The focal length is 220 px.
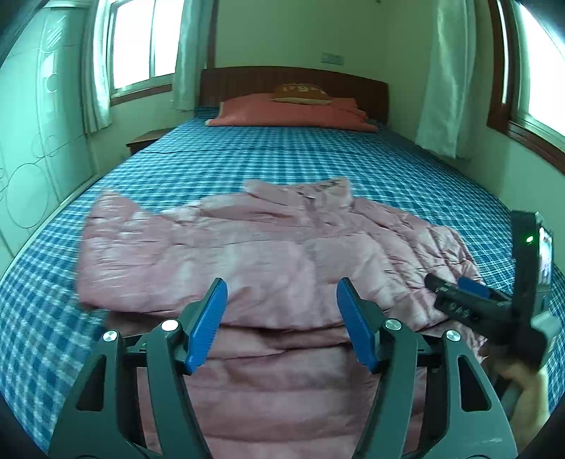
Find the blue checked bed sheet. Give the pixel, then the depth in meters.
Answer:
(283, 159), 0.595 meters

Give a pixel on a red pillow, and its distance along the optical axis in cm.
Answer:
(293, 111), 112.2 cm

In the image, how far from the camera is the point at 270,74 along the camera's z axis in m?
1.323

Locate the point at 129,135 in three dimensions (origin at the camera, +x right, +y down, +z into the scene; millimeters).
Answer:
(-1401, -854, 1491)

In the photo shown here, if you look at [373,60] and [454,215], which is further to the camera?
[373,60]

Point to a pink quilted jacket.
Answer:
[247, 247]

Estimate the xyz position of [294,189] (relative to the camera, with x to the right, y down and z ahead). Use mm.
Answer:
(20, -70, 378)

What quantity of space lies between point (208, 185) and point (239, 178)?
0.073m

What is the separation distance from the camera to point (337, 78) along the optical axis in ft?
4.454

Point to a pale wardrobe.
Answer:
(32, 141)

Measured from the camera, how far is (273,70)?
4.299ft

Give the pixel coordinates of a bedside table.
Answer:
(145, 139)

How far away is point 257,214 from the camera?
31.2cm

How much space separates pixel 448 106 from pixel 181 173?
0.979 m

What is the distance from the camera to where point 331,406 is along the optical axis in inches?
4.67

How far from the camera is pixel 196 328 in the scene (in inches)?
2.93

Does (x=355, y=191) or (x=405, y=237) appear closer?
(x=405, y=237)

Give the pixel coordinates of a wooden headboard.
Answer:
[293, 79]

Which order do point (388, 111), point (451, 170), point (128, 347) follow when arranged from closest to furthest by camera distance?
point (128, 347) → point (451, 170) → point (388, 111)

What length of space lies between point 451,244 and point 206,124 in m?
1.214

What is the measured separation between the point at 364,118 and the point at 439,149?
25.42 inches

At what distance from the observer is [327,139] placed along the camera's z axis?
2.764 feet

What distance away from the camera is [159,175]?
0.495 meters
